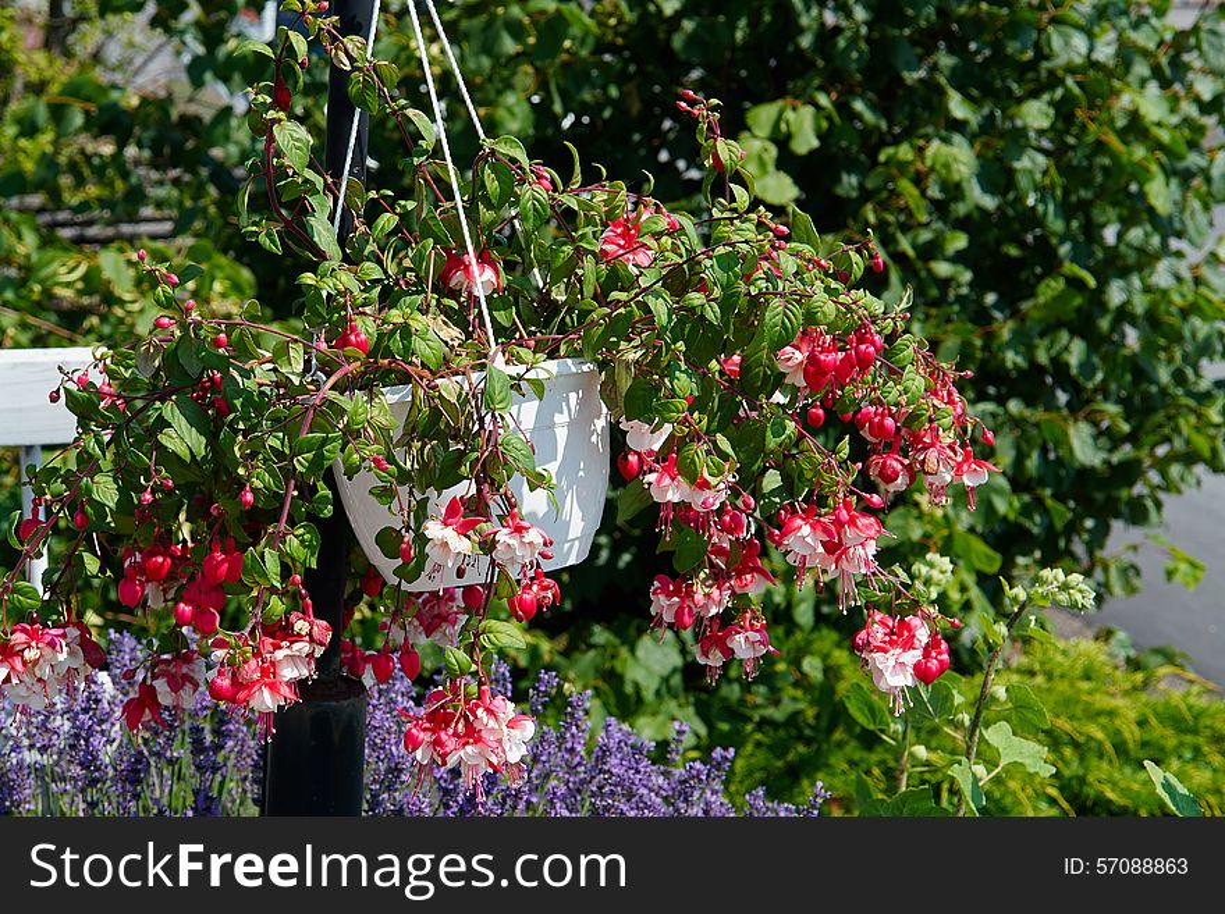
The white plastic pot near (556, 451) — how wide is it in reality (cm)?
26.3 cm
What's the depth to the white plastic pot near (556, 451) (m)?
2.066 m
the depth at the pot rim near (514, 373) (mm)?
2002 mm
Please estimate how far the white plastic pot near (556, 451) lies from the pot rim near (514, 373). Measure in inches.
4.1 in
